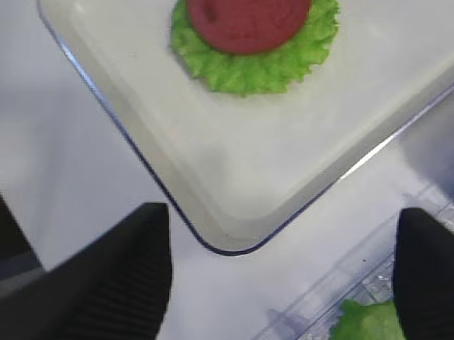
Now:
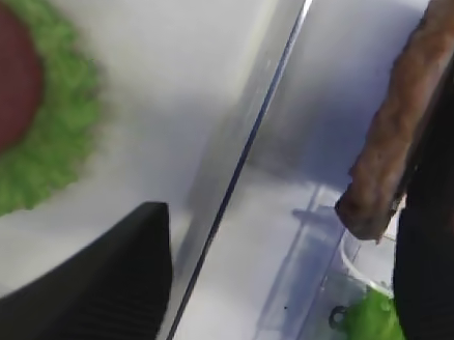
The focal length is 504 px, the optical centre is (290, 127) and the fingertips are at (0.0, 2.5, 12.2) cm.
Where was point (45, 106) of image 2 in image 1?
[292, 43]
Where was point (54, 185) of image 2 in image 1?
[269, 90]
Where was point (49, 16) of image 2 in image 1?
out of view
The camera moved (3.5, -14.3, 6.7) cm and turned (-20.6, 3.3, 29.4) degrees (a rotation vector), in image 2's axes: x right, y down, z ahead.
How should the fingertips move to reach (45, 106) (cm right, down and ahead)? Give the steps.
In image 1: (292, 43)
Lens distortion: small
With the camera's turn undone = (292, 43) rotated by (20.6, -3.3, -29.4) degrees = (165, -137)
Shift in y = -137 - 106 = -243 px
Pixels from centre = -137 - 127 = -264 px
Depth = (focal length · move down - pixels from centre · move ahead) / shift = (504 · (-14.3) - (-264) · 6.7) / (-243) = (-7207.2 - (-1768.8)) / (-243) = -5438.4 / (-243) = 22.4 cm
Right of the camera = (x - centre x) · depth / focal length = (45 - 290) · 22.4 / 504 = -10.9 cm
Down from the camera = (y - centre y) · depth / focal length = (106 - 127) · 22.4 / 504 = -0.9 cm
Offset = (right, down, depth) - fingertips = (-10.9, -0.9, 22.4) - (0.0, 2.5, 12.2) = (-10.9, -3.4, 10.2) cm
Between the fingers? no
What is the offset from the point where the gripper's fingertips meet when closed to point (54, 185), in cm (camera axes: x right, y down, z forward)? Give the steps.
In image 1: (269, 90)
Lens distortion: small
With the camera's turn undone = (269, 90) rotated by (20.6, -3.3, -29.4) degrees = (172, -73)
Shift in y = -73 - 185 = -258 px
Pixels from centre = -73 - 127 = -200 px
Depth = (focal length · move down - pixels from centre · move ahead) / shift = (504 · (-14.3) - (-200) · 6.7) / (-258) = (-7207.2 - (-1340)) / (-258) = -5867.2 / (-258) = 22.7 cm
Right of the camera ≈ -10.5 cm
Down from the camera ≈ 2.6 cm
Offset = (right, down, depth) - fingertips = (-10.5, 2.6, 22.7) - (0.0, 2.5, 12.2) = (-10.5, 0.1, 10.5) cm
Between the fingers? no
